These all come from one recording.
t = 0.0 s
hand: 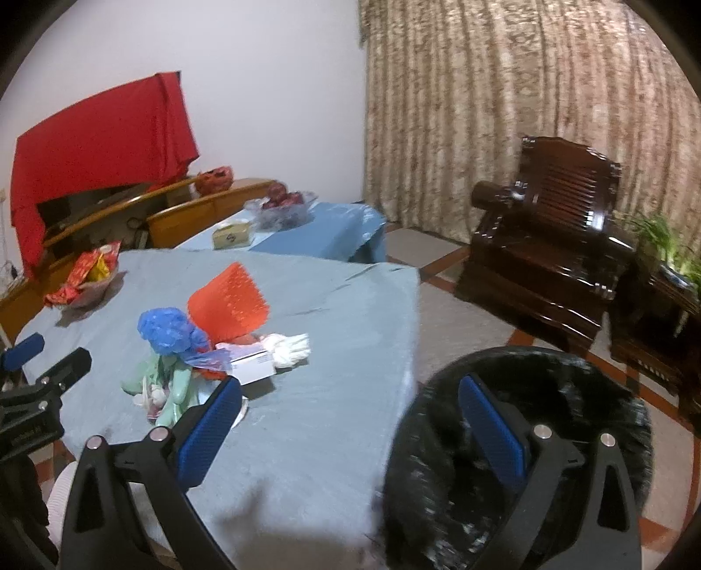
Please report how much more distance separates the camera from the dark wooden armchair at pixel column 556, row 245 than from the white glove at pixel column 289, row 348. About 87.3 centimeters.
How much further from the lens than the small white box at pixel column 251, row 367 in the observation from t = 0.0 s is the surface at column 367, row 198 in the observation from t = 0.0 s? About 238.5 centimeters.
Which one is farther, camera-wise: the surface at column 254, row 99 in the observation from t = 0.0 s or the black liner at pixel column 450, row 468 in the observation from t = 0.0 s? The surface at column 254, row 99 in the observation from t = 0.0 s, it's more distant.
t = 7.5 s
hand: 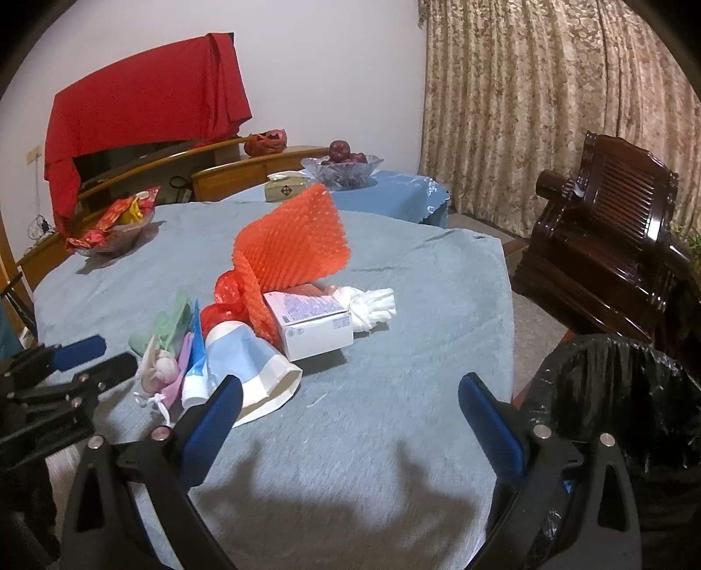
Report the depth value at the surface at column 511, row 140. Around 153.0 centimeters.
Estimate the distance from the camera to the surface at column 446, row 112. It's about 186.2 centimeters away.
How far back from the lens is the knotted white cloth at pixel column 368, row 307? Roughly 25.3 centimeters from the viewpoint.
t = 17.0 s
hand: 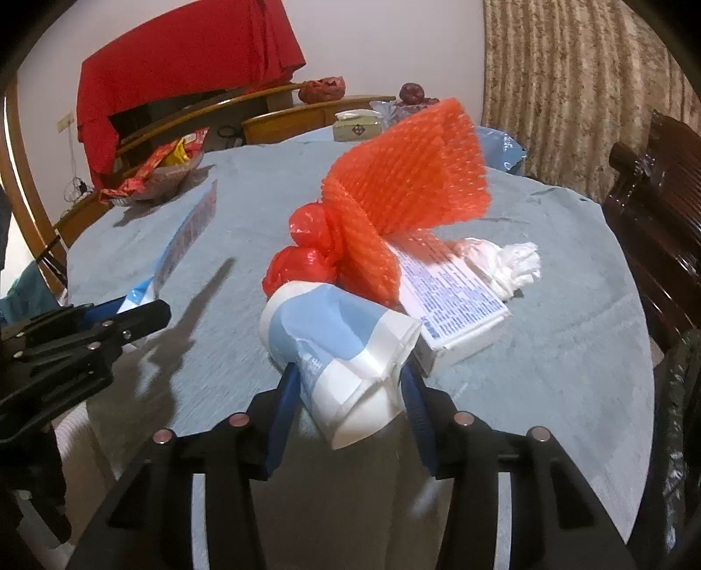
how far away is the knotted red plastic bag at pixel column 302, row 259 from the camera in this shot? 18.0 centimeters from the camera.
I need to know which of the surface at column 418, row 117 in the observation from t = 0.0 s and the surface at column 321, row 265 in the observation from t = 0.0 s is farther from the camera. The surface at column 418, row 117 in the observation from t = 0.0 s is farther.
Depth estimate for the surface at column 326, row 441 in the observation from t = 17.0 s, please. About 13.0 centimeters from the camera.
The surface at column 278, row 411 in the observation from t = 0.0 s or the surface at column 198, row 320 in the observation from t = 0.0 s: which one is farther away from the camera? The surface at column 198, row 320 in the observation from t = 0.0 s sits farther back.
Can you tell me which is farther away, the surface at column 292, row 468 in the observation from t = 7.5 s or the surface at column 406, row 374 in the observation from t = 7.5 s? It would be the surface at column 406, row 374 in the observation from t = 7.5 s.
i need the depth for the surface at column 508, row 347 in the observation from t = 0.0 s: The depth is 33.0 centimeters.
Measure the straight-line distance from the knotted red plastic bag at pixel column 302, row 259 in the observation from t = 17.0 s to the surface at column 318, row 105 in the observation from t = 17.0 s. Just about 129.8 centimeters.
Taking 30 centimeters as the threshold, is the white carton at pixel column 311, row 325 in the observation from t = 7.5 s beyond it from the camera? No.
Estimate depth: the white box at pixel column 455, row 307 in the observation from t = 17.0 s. About 14.4 centimeters.
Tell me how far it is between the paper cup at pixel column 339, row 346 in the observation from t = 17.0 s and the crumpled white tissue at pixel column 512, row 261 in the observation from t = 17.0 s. Roughly 13.2 centimeters.
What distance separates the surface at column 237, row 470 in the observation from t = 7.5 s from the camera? Estimated at 15.4 centimeters.
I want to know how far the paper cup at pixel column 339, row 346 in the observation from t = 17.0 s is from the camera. Approximately 12.6 centimeters.
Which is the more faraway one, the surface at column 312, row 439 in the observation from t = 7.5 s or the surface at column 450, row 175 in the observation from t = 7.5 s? My answer is the surface at column 450, row 175 in the observation from t = 7.5 s.
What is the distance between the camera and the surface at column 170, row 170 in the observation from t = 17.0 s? Roughly 40.5 centimeters from the viewpoint.
